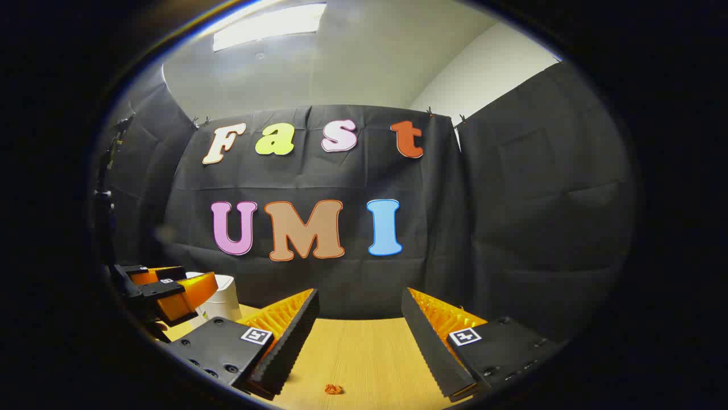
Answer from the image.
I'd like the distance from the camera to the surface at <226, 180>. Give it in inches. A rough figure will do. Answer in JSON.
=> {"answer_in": 33}
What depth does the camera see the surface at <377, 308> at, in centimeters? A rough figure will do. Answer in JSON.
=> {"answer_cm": 81}
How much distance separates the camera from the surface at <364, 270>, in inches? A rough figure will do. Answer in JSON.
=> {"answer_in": 33}
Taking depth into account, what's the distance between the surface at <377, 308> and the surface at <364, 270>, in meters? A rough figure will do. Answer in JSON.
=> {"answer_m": 0.23}
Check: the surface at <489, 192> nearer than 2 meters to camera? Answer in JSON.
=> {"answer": true}
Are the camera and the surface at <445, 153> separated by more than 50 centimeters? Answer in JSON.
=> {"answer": true}
